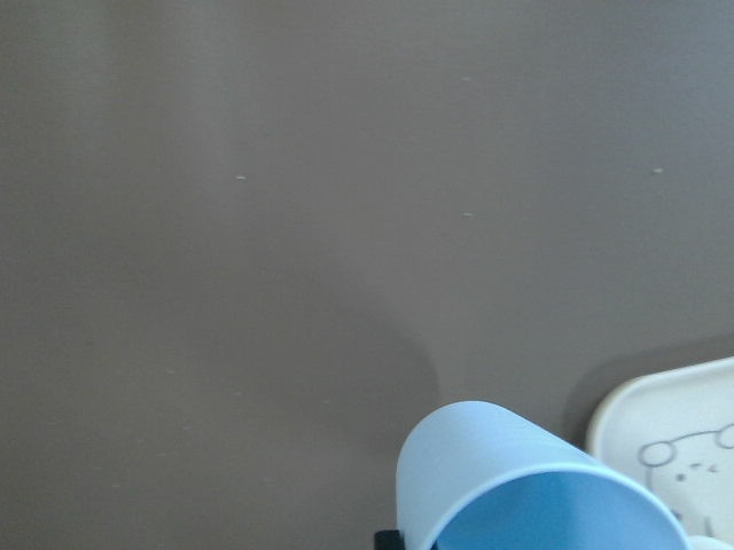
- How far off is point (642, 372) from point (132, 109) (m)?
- 0.274 m.
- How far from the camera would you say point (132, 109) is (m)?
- 0.245 m.
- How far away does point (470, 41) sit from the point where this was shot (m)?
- 0.259 m.
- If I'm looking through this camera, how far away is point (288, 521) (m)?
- 0.246 m.
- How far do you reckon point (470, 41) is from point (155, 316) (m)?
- 0.198 m.
